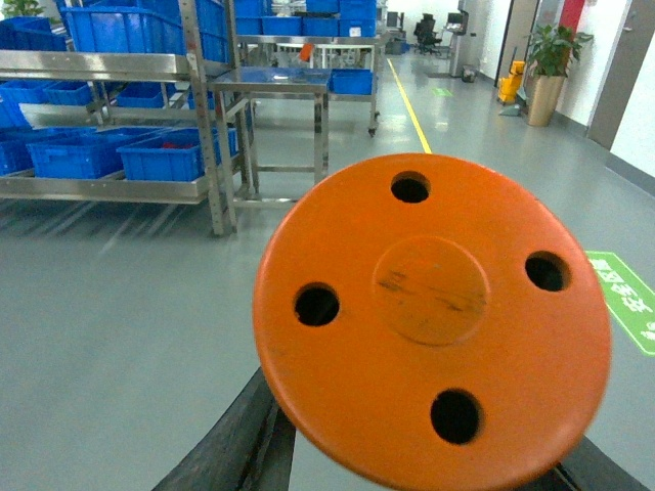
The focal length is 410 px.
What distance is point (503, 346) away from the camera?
0.076 metres

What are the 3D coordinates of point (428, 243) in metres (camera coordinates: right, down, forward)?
(0.019, -0.002, 0.082)

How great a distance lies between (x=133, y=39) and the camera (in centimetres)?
158.6

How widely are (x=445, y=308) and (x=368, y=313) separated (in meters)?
0.015

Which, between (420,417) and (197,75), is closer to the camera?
(420,417)

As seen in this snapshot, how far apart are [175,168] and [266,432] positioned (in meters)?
1.987

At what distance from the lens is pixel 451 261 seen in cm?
8.1

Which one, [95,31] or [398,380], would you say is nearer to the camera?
[398,380]

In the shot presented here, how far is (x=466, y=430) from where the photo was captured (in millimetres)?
76

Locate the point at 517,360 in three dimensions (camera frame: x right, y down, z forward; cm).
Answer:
(3.3, 1.9, 7.4)

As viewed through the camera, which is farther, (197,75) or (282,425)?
(197,75)

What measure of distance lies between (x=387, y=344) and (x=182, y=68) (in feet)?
6.217

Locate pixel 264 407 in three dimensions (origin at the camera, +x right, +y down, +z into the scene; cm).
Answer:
(-1.3, 2.9, 7.7)

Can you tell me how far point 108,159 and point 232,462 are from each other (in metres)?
2.247

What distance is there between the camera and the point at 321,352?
7.6 centimetres

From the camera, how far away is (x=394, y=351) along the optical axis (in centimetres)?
7.6

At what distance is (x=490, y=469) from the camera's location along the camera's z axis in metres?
0.067

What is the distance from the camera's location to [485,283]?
80 mm

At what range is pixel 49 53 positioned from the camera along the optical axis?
1.612 meters

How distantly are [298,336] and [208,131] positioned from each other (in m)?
1.955
